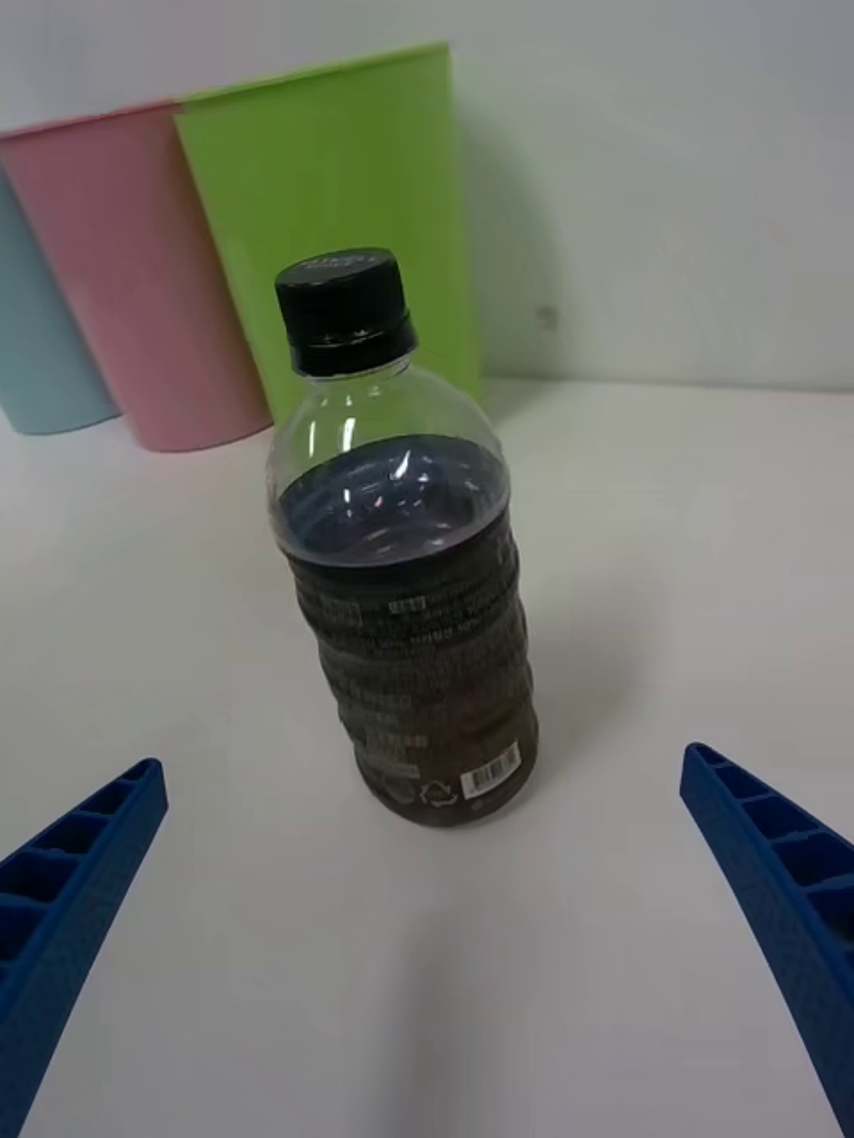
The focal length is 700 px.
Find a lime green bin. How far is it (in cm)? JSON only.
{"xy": [340, 233], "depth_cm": 36.8}
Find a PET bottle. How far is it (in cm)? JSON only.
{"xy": [404, 569], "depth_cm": 17.8}
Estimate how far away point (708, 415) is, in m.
0.45
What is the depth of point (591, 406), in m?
0.49
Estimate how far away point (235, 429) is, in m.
0.54
